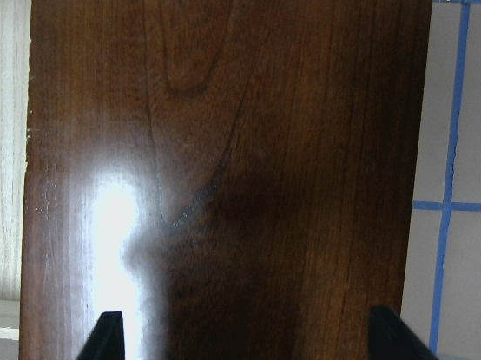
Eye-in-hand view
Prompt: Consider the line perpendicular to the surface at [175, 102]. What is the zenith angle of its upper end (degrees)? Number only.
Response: 0

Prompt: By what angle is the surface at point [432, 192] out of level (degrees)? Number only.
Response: 0

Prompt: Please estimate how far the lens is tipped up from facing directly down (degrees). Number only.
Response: 6

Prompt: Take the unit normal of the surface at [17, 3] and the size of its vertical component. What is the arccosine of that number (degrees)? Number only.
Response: 2

